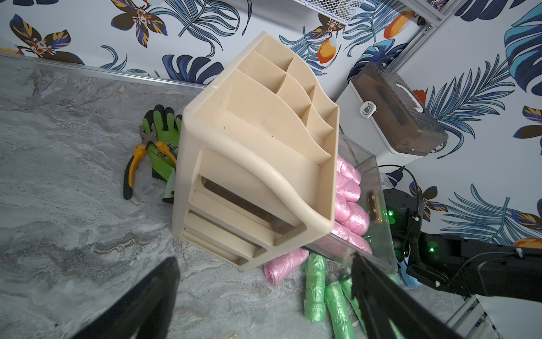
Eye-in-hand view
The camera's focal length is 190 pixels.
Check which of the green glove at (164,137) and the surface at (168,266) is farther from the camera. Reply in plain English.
The green glove at (164,137), by depth.
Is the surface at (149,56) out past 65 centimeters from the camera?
no
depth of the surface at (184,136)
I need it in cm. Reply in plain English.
I'd estimate 14.2 centimeters.
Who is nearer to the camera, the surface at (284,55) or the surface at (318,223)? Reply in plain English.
The surface at (318,223) is the nearer one.
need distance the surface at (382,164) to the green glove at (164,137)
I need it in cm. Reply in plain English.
Roughly 65.8 centimeters in a straight line.
